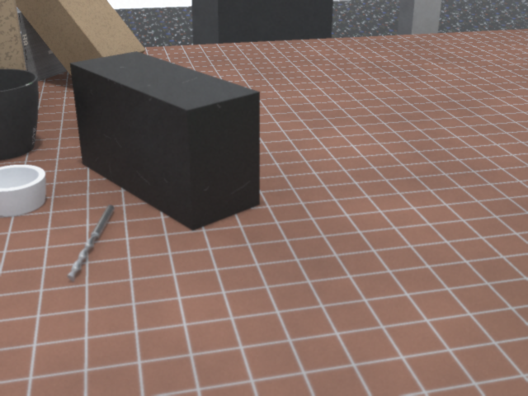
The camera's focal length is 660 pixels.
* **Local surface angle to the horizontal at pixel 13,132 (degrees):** 78
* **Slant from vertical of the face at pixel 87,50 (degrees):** 0
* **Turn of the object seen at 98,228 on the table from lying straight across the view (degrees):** 87
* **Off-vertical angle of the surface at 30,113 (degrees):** 10
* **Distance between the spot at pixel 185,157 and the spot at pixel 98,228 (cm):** 5
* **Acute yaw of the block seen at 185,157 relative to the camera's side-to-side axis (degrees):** 48
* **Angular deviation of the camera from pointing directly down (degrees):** 64
